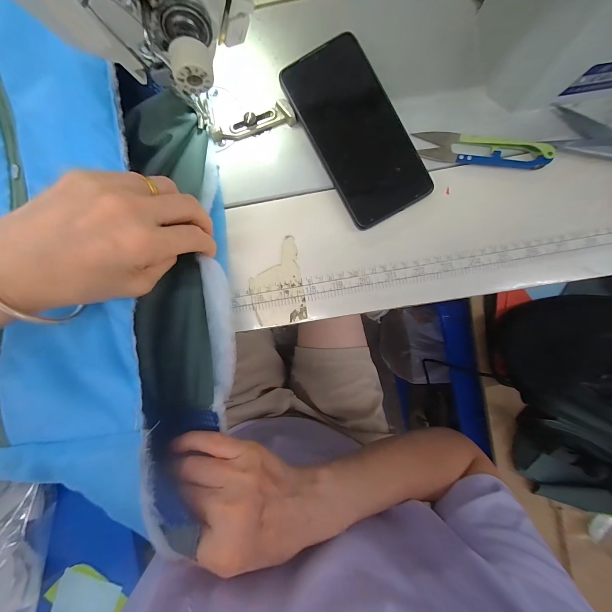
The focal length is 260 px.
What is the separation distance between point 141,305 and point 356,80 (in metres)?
0.287

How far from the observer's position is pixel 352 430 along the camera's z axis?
415 millimetres

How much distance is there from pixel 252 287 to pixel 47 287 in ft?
0.470

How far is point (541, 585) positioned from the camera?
19.0 cm

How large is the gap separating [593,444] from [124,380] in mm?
677

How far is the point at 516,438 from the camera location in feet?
1.534

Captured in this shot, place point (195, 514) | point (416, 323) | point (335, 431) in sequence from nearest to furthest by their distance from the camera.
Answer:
point (195, 514) → point (335, 431) → point (416, 323)

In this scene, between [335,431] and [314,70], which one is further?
[335,431]

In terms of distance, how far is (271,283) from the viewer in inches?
10.07

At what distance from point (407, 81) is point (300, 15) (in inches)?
4.78

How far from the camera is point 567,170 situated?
9.28 inches

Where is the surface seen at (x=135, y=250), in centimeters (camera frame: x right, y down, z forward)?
(-10.4, -3.4, 15.9)

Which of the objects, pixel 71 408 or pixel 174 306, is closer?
pixel 71 408

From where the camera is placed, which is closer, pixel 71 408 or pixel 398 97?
pixel 71 408

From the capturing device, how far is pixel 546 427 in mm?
435

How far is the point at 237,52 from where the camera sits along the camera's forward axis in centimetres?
24.8

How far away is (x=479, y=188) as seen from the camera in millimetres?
245

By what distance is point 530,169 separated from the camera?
0.764ft

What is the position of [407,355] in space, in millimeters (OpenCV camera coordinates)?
(281, 136, 723)

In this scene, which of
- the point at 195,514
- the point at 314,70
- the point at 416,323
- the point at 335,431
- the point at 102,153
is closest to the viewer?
the point at 195,514

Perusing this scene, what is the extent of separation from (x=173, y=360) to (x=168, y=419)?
0.050 m

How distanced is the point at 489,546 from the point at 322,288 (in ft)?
0.816

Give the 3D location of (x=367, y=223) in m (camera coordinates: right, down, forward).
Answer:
(0.056, -0.076, 0.241)
